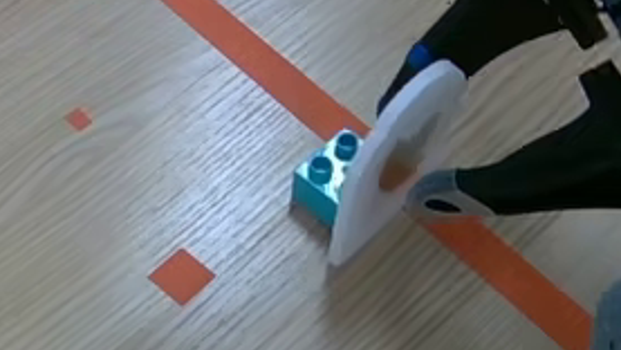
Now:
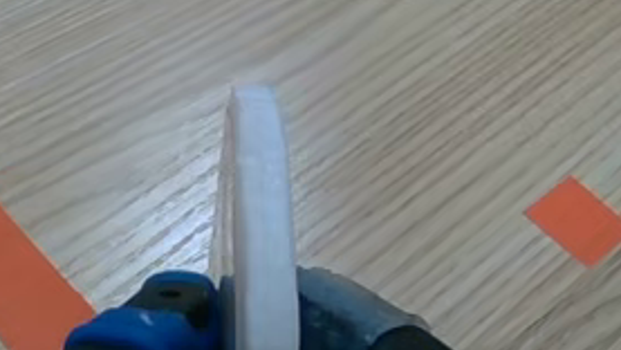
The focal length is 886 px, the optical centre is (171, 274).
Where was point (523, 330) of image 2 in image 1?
hidden
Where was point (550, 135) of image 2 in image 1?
out of view
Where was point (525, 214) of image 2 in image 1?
hidden
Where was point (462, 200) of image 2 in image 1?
hidden
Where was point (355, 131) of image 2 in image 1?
out of view
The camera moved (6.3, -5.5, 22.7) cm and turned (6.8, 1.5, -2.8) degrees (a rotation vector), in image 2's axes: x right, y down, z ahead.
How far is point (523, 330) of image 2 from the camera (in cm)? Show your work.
In image 1: hidden, so can't triangulate
Estimated depth ≈ 19.1 cm
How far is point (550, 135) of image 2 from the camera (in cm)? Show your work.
In image 1: out of view, so can't triangulate
Estimated depth ≈ 22.2 cm
